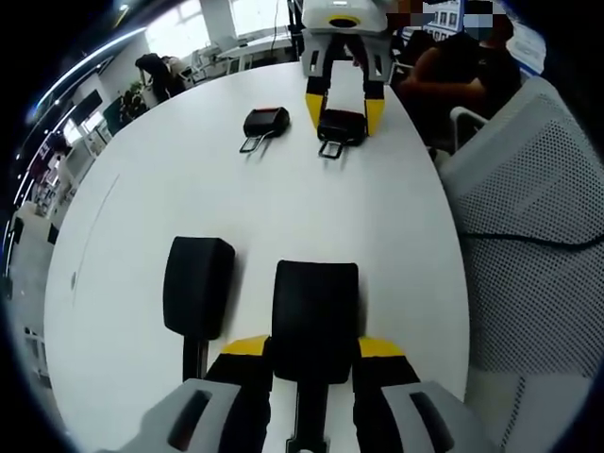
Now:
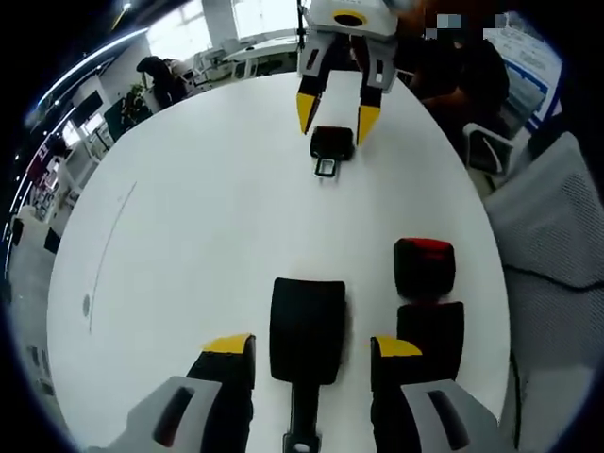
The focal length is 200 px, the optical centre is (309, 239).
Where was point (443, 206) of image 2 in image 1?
[376, 172]
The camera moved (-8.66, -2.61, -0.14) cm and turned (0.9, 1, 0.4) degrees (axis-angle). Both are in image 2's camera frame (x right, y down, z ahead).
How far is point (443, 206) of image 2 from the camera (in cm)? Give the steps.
Match in image 1: (376, 172)
Lens distortion: too large to triangulate
Estimated depth ≈ 18.5 cm
